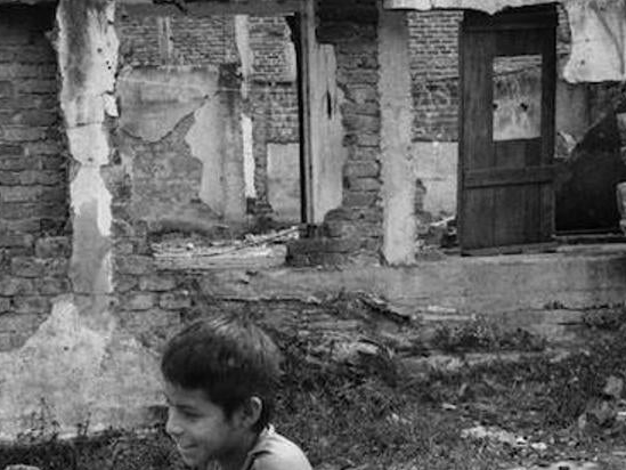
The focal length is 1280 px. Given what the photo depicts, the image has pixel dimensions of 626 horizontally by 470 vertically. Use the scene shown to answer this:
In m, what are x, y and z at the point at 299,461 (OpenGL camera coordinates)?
(-0.03, -0.44, -2.48)

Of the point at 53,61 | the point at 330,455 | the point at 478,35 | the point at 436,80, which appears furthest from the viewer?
the point at 436,80

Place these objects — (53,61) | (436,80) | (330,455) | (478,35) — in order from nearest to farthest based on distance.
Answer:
(330,455) → (53,61) → (478,35) → (436,80)

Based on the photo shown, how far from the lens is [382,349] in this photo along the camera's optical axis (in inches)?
348

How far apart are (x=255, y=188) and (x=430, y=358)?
36.2 ft

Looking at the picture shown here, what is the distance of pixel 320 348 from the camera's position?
8.79 meters

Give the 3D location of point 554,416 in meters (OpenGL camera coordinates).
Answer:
(1.58, -1.19, -8.39)

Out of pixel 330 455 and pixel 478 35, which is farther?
pixel 478 35

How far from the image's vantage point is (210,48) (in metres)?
25.2

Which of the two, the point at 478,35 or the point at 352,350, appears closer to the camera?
the point at 352,350

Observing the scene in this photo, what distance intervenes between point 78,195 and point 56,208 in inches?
16.2

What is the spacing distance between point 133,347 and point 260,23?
13.4 meters

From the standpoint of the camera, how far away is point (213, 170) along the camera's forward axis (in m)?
19.8

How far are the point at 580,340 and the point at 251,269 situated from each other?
7.94 ft

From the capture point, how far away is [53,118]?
8923 millimetres

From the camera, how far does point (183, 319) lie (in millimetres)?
8749

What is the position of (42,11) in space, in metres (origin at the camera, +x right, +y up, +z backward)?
(-1.88, 1.54, -8.88)

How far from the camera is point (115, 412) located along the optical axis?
28.0 feet

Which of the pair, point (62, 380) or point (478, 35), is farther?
point (478, 35)

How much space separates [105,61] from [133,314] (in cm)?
172

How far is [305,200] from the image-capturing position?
1111cm

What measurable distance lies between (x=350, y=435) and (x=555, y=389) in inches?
65.1

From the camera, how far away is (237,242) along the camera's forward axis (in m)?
16.4
